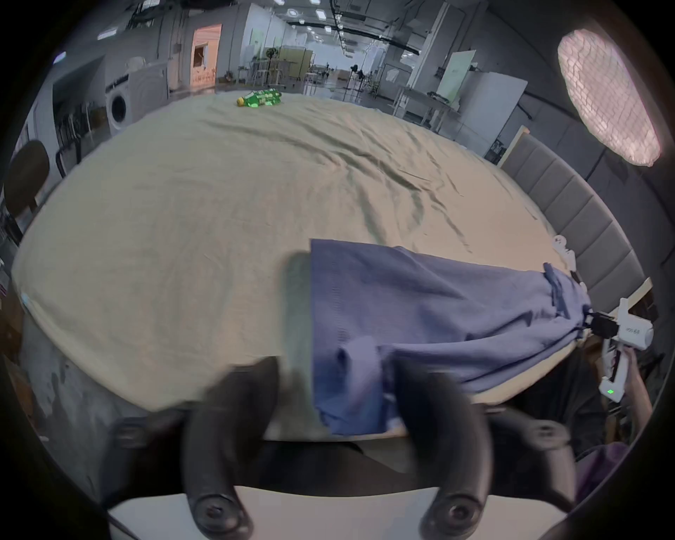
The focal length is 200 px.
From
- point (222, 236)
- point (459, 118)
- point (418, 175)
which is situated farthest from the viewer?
point (459, 118)

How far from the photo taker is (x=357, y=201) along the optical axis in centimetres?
23.0

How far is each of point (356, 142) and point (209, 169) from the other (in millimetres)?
284

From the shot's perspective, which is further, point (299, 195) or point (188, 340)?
point (299, 195)

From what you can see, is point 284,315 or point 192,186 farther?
point 192,186

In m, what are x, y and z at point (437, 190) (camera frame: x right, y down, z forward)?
(0.186, -0.150, 0.323)

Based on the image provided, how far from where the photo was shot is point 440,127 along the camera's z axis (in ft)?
10.531

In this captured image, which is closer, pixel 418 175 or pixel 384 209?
pixel 384 209

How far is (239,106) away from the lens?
42.0cm

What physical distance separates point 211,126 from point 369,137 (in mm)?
361

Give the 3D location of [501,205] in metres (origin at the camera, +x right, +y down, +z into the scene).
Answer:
(0.479, -0.192, 0.435)

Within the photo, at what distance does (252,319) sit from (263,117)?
1.578 feet

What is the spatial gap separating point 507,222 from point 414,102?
601.9 centimetres

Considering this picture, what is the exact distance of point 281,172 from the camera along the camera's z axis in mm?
234

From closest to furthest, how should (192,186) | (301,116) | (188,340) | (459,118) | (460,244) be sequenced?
(188,340), (192,186), (460,244), (301,116), (459,118)

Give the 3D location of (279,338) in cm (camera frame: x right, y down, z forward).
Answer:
(-3.9, 4.6, 12.7)

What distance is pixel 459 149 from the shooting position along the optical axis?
0.719 meters

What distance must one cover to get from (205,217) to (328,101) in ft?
2.671

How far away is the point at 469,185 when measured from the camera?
41.9 centimetres

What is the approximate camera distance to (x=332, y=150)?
0.991ft

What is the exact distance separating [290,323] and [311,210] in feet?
0.403

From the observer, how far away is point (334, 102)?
652 millimetres

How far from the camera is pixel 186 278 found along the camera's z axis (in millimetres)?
130
